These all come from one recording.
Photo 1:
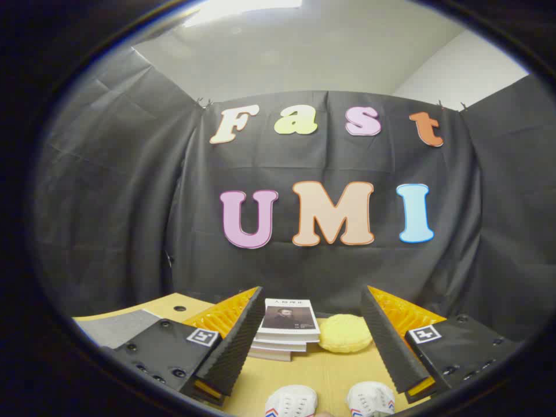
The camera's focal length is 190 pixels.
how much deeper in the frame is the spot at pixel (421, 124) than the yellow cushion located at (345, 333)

Roughly 357mm

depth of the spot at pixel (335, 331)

Roughly 385mm

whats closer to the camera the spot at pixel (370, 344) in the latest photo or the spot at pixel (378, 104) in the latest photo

The spot at pixel (370, 344) in the latest photo

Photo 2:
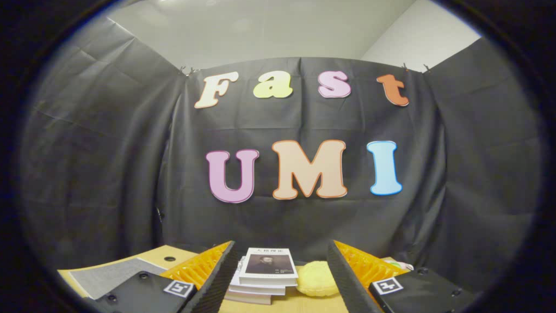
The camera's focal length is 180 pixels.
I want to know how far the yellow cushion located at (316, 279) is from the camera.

Roughly 384mm

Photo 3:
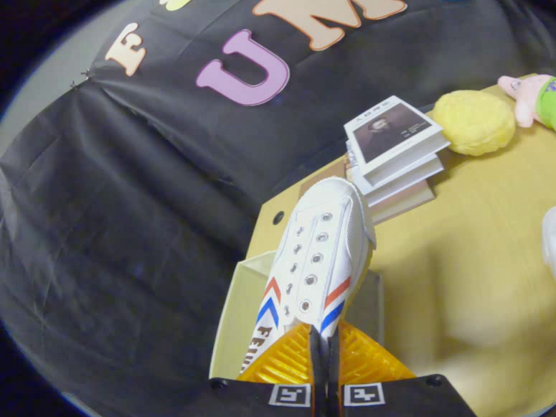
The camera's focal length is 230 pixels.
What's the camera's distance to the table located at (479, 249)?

Roughly 239mm

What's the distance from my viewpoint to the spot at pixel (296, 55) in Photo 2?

Roughly 1306mm

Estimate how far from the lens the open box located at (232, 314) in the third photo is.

Roughly 344mm

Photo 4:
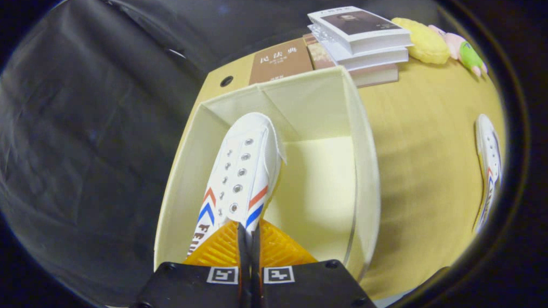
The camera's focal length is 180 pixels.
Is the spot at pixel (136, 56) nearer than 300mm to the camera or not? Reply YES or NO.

NO

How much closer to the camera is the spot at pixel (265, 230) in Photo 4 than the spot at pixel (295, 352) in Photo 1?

265mm

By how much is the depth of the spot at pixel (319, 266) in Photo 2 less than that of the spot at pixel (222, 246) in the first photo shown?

510mm

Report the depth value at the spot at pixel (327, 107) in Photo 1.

Roughly 909mm

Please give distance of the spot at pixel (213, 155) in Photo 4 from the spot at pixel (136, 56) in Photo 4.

Roughly 699mm

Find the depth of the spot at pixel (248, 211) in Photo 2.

Roughly 880mm

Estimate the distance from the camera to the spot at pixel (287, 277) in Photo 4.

Roughly 62mm

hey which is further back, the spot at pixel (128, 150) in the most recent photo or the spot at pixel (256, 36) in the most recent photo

The spot at pixel (256, 36) in the most recent photo

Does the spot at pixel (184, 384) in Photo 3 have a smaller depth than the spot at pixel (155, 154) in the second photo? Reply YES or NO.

YES

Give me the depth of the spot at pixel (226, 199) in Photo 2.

Roughly 911mm

